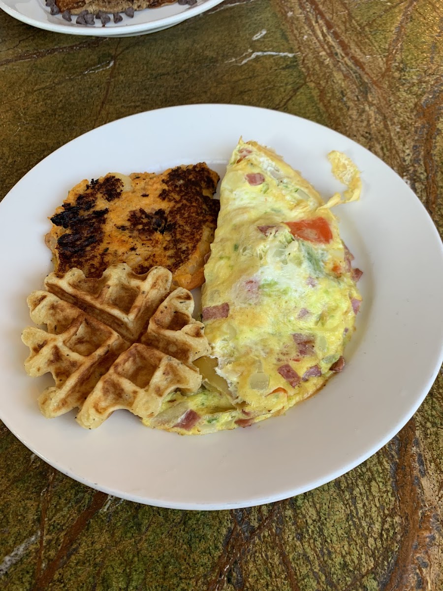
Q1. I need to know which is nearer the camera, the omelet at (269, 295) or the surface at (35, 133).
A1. omelet at (269, 295)

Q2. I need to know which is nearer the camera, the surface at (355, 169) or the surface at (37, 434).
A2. surface at (37, 434)

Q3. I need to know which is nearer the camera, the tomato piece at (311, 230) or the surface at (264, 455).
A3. surface at (264, 455)

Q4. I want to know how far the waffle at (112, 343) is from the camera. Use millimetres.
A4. 377

